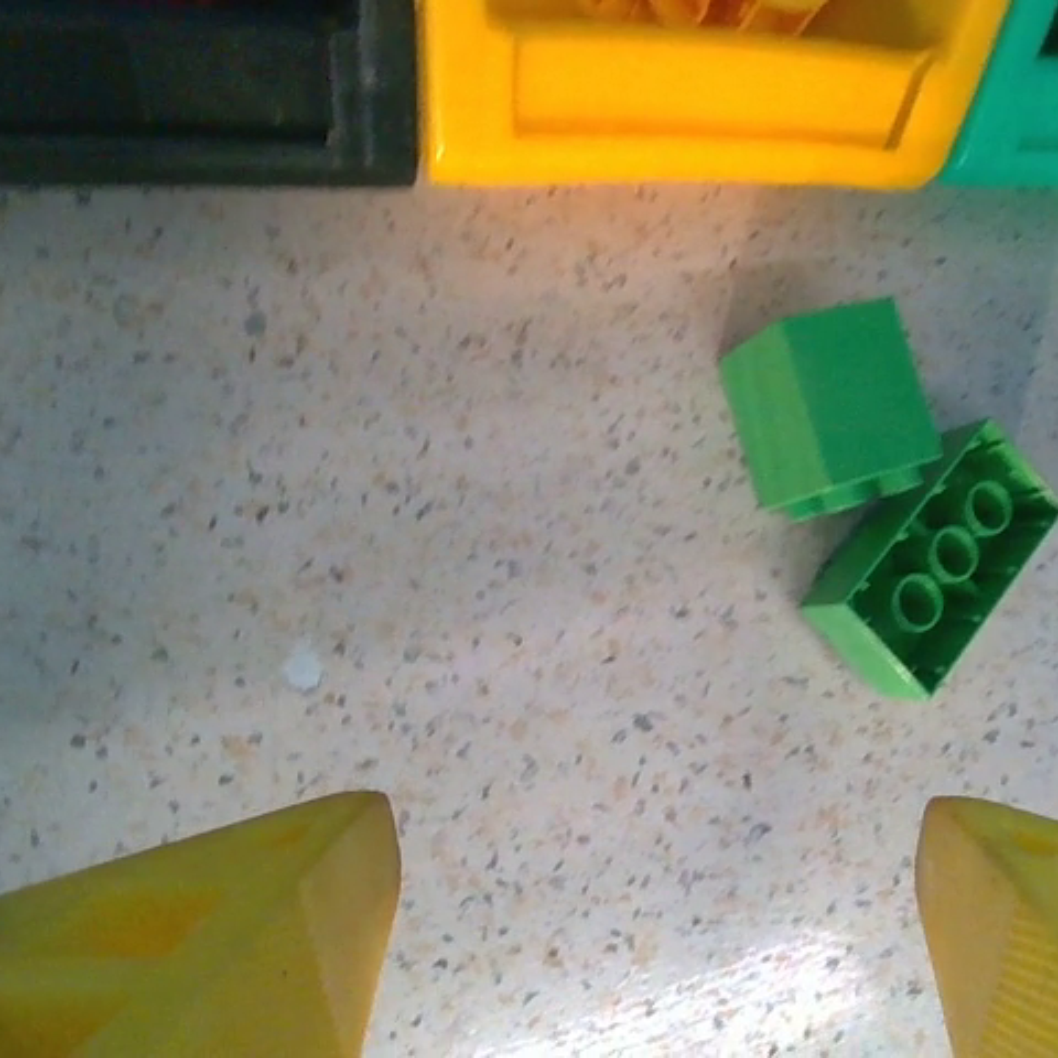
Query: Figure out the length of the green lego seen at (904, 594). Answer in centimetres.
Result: 6.7 cm.
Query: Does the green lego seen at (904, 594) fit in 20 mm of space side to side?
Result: No.
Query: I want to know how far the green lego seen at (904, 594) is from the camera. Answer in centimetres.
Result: 20.1 cm.
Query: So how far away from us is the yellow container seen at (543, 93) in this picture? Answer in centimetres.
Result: 15.9 cm.
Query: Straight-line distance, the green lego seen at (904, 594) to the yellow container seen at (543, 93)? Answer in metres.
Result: 0.132 m.
